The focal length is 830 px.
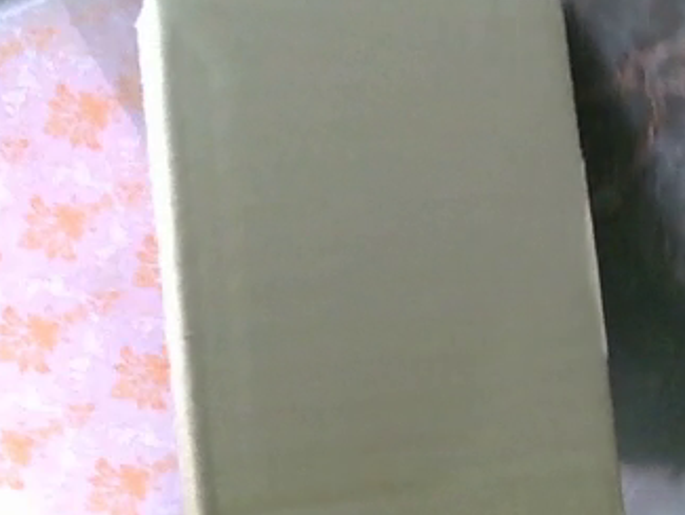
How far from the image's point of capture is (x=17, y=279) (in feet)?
2.289

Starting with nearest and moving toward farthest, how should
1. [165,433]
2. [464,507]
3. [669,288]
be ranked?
[464,507]
[669,288]
[165,433]

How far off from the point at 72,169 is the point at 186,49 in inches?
26.48

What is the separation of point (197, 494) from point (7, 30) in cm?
72.3

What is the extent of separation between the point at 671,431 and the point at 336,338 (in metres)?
0.062

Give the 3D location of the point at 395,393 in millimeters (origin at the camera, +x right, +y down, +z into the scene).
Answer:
(5, 12, 74)

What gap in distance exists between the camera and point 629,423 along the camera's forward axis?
12.3 centimetres

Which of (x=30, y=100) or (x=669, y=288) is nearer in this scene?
(x=669, y=288)

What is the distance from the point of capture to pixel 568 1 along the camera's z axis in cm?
8.6

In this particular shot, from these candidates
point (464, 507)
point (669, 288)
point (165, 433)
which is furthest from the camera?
point (165, 433)

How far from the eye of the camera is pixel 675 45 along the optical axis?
0.244ft

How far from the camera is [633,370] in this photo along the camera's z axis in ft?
0.369

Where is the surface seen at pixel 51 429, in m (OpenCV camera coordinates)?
(-0.234, 0.140, 0.689)

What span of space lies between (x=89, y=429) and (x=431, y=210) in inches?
26.32

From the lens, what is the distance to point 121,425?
69.9 cm

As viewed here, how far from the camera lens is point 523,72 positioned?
0.269 ft

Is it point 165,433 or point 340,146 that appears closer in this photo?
point 340,146

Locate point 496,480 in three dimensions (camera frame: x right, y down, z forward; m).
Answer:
(0.014, 0.021, 0.075)

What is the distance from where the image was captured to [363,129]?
7.8 centimetres

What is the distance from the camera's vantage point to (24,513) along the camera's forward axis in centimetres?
67.8

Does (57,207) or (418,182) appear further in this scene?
(57,207)

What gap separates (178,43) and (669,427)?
0.082 meters

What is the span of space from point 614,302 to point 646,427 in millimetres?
23
